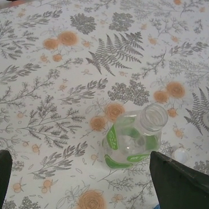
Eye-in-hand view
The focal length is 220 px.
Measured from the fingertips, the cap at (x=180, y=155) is 31.4 centimetres away.
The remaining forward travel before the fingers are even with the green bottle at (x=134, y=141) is 8.4 centimetres.
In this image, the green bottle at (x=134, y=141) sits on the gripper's right.
